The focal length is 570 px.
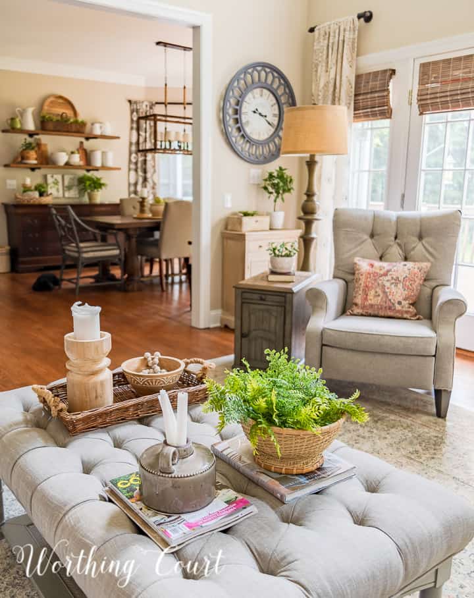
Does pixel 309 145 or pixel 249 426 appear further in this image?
pixel 309 145

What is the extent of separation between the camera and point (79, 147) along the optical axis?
835 centimetres

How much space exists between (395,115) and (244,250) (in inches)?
61.3

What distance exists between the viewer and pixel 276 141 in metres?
4.98

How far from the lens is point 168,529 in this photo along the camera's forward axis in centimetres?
125

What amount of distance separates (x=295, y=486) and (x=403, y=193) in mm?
3446

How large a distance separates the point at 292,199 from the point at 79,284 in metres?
2.74

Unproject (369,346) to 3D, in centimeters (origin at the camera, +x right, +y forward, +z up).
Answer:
(70, 300, -25)

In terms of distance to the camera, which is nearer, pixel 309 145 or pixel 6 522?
pixel 6 522

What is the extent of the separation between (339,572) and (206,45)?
4.06 m

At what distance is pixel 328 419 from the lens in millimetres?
1459

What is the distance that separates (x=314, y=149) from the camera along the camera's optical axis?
3.62m

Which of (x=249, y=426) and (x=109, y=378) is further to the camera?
(x=109, y=378)

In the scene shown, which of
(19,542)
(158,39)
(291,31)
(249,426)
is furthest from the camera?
(158,39)

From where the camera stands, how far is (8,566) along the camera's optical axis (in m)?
1.79

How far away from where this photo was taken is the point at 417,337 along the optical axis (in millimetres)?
2930

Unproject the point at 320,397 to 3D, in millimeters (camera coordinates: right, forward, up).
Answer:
(218, 1472, -255)

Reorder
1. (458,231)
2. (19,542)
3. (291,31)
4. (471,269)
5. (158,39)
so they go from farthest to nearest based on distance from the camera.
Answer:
(158,39) → (291,31) → (471,269) → (458,231) → (19,542)

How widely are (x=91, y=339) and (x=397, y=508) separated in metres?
1.00

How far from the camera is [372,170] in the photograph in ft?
15.3

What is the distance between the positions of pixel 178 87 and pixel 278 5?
472 cm

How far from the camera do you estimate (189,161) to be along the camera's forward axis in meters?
9.81

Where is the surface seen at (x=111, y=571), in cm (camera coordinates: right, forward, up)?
(-25, 114, -55)
